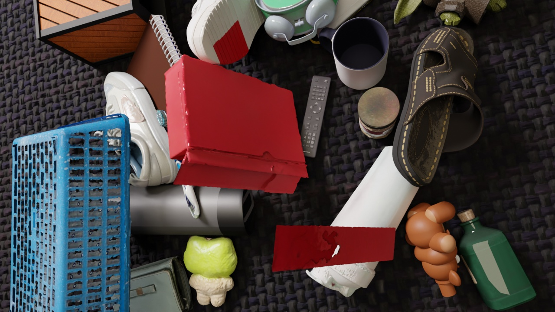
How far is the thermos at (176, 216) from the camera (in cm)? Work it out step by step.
Opposite edges: (129, 208), (251, 211)
Actual size across the line of sight ≈ 20.0 cm
Apparent size = √((251 - 129)² + (211 - 208)²) = 122 px
Focal length ≈ 400 px
Distance = focal length × actual size / apparent size = 400 × 20.0 / 122 = 65.6 cm
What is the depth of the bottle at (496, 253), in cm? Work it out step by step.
Opposite edges: (463, 210), (514, 306)
Actual size across the line of sight ≈ 15.1 cm
Apparent size = √((514 - 463)² + (306 - 210)²) = 109 px
Distance = focal length × actual size / apparent size = 400 × 15.1 / 109 = 55.4 cm
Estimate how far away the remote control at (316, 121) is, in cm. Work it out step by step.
Opposite edges: (322, 76), (305, 156)
Actual size across the line of sight ≈ 13.4 cm
Apparent size = √((322 - 305)² + (156 - 76)²) = 82 px
Distance = focal length × actual size / apparent size = 400 × 13.4 / 82 = 65.4 cm
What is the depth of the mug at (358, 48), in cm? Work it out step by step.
Opposite edges: (357, 17), (357, 90)
Actual size across the line of sight ≈ 11.1 cm
Apparent size = 90 - 17 = 73 px
Distance = focal length × actual size / apparent size = 400 × 11.1 / 73 = 60.8 cm
